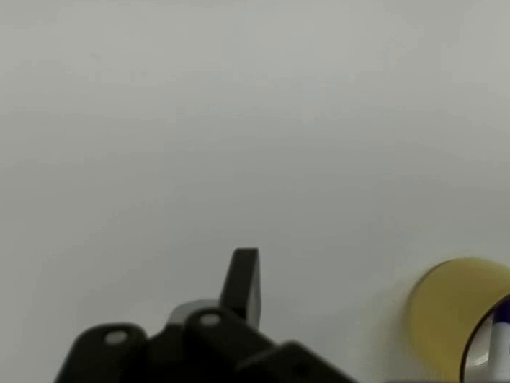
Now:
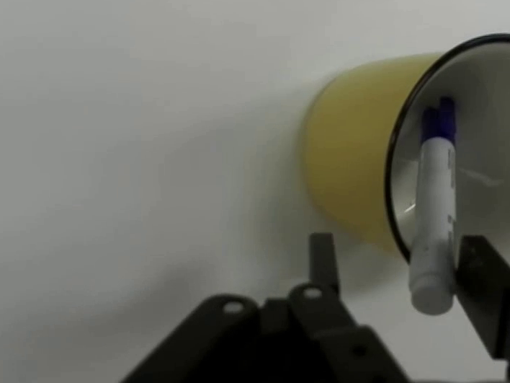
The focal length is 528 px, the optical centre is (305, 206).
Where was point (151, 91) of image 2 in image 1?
[310, 296]
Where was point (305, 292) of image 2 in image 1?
on the gripper
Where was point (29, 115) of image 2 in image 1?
hidden
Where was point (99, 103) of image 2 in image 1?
[280, 307]
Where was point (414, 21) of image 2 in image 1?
[488, 227]
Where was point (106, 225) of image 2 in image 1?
hidden
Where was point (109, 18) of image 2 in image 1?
[286, 257]
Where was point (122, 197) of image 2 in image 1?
hidden
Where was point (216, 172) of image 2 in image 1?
[350, 342]
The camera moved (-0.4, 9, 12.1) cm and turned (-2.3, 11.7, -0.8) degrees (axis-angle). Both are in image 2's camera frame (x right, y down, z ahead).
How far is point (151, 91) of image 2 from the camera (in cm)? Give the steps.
Same point in image 1: (310, 296)
Lens distortion: small
Corrected for the turn = (310, 296) rotated by (2.3, -11.7, 0.8) degrees = (200, 275)
Parallax in y = 275 - 91 = 184 px
Pixels from centre = 275 - 206 = 69 px
Depth = (focal length * move down - pixels from centre * move ahead) / parallax = (528 * 9 - 69 * 12.1) / 184 = (4752 - 834.9) / 184 = 3917.1 / 184 = 21.3 cm
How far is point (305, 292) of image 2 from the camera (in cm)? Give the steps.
Same point in image 1: it moves with the camera, so can't triangulate
Estimated depth ~ 12.7 cm
